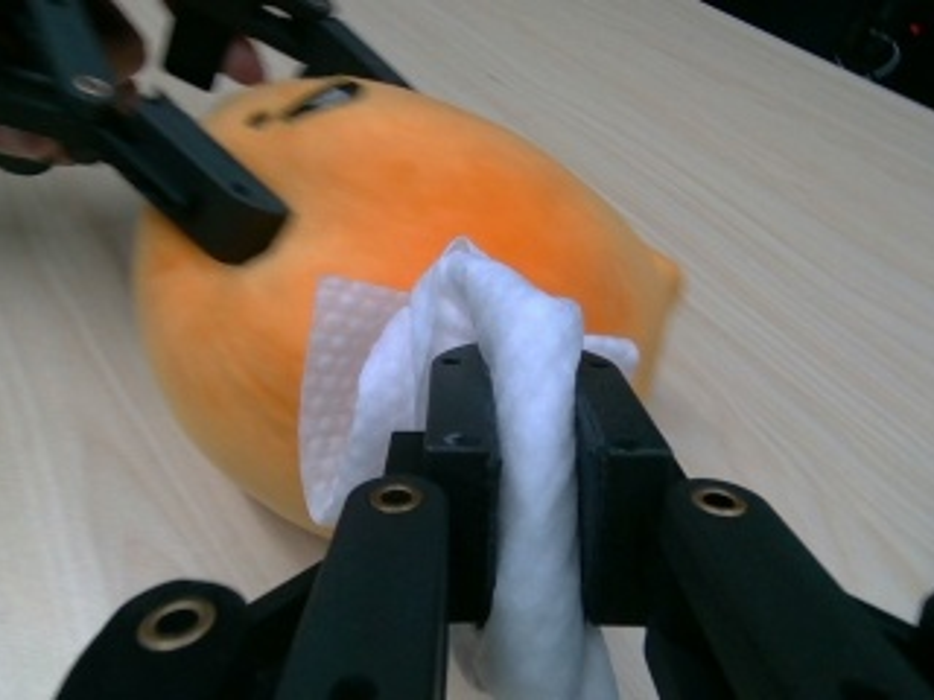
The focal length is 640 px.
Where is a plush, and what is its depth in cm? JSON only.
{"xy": [398, 173], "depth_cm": 13.0}
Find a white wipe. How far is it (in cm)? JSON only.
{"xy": [529, 657], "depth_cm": 7.6}
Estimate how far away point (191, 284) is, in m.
0.134
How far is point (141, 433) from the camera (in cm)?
19.9
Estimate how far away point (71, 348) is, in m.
0.219
